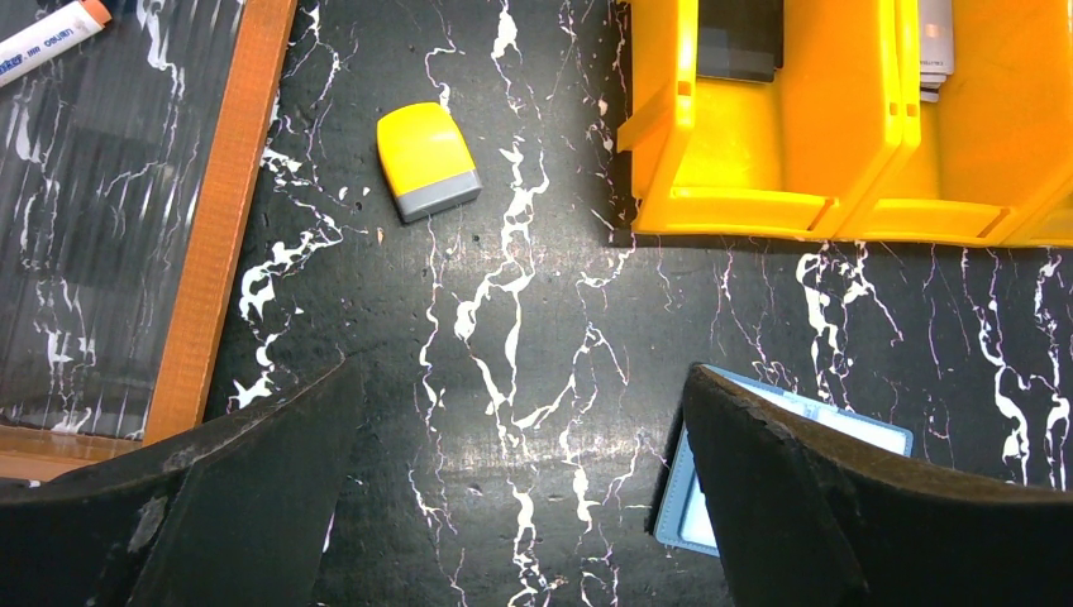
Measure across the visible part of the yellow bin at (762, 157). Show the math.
Real size: about 13.3 cm
Edge pixels: (629, 119), (904, 119)
Apparent size = 904 - 629 = 275 px
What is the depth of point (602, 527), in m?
0.31
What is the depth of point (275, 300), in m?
0.28
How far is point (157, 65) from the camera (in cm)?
26.6
